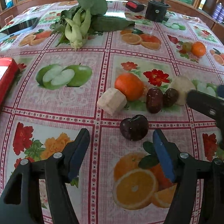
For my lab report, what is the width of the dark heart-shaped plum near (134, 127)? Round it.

about 3 cm

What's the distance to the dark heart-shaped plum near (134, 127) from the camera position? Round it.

about 11 cm

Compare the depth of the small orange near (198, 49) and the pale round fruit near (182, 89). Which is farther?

the small orange

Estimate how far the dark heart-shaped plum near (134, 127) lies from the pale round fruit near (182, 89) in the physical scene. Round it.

about 8 cm

